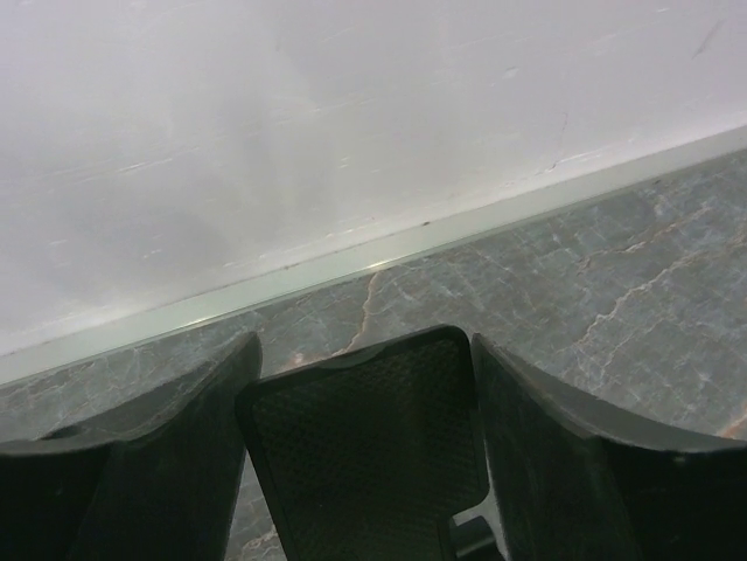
- Measure the sideways offset of the black slab seen at x=362, y=455 from the jaws. (in cm)
- 0.1 centimeters left
